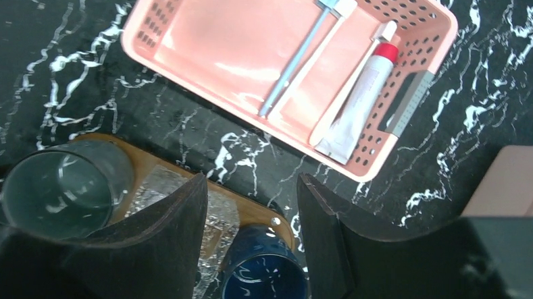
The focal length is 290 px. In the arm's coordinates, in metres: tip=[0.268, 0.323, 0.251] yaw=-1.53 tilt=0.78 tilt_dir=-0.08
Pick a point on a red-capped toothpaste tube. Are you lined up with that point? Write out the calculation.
Red-capped toothpaste tube: at (356, 108)
Going straight down, the gripper lands at: (226, 137)
Gap right in the image: about 0.163 m
Gap up in the image: about 0.036 m
Image right, in the arm's axes = (cos(yaw), sin(yaw)) = (cos(-1.53), sin(-1.53)) = (0.041, -0.999)
Image up, in the arm's axes = (-sin(yaw), cos(yaw)) = (0.999, 0.041)
Move = gap right * image right + gap up * image up = 0.163 * (0.041, -0.999) + 0.036 * (0.999, 0.041) = (0.043, -0.161) m
Target = tip + move = (0.268, 0.323) + (0.043, -0.161) = (0.311, 0.162) m
Distance to move = sqrt(0.043^2 + (-0.161)^2) = 0.167 m
Lined up (within 0.02 m)? 0.167 >= 0.02, so no
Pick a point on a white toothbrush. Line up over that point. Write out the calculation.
White toothbrush: at (313, 58)
Going straight down, the gripper lands at: (226, 137)
Gap right in the image: about 0.110 m
Gap up in the image: about 0.101 m
Image right, in the arm's axes = (cos(yaw), sin(yaw)) = (cos(-1.53), sin(-1.53)) = (0.041, -0.999)
Image up, in the arm's axes = (-sin(yaw), cos(yaw)) = (0.999, 0.041)
Move = gap right * image right + gap up * image up = 0.110 * (0.041, -0.999) + 0.101 * (0.999, 0.041) = (0.105, -0.106) m
Target = tip + move = (0.268, 0.323) + (0.105, -0.106) = (0.373, 0.217) m
Distance to move = sqrt(0.105^2 + (-0.106)^2) = 0.149 m
Lined up already (within 0.02 m)? 0.149 >= 0.02, so no
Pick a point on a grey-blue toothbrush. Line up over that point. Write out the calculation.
Grey-blue toothbrush: at (296, 53)
Going straight down, the gripper lands at: (226, 137)
Gap right in the image: about 0.088 m
Gap up in the image: about 0.105 m
Image right, in the arm's axes = (cos(yaw), sin(yaw)) = (cos(-1.53), sin(-1.53)) = (0.041, -0.999)
Image up, in the arm's axes = (-sin(yaw), cos(yaw)) = (0.999, 0.041)
Move = gap right * image right + gap up * image up = 0.088 * (0.041, -0.999) + 0.105 * (0.999, 0.041) = (0.109, -0.084) m
Target = tip + move = (0.268, 0.323) + (0.109, -0.084) = (0.377, 0.239) m
Distance to move = sqrt(0.109^2 + (-0.084)^2) = 0.138 m
Lined up already (within 0.02 m)? 0.138 >= 0.02, so no
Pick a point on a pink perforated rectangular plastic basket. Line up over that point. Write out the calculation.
Pink perforated rectangular plastic basket: at (226, 37)
Going straight down, the gripper lands at: (226, 137)
Gap right in the image: about 0.002 m
Gap up in the image: about 0.123 m
Image right, in the arm's axes = (cos(yaw), sin(yaw)) = (cos(-1.53), sin(-1.53)) = (0.041, -0.999)
Image up, in the arm's axes = (-sin(yaw), cos(yaw)) = (0.999, 0.041)
Move = gap right * image right + gap up * image up = 0.002 * (0.041, -0.999) + 0.123 * (0.999, 0.041) = (0.123, 0.003) m
Target = tip + move = (0.268, 0.323) + (0.123, 0.003) = (0.391, 0.326) m
Distance to move = sqrt(0.123^2 + 0.003^2) = 0.123 m
Lined up already (within 0.02 m)? 0.123 >= 0.02, so no
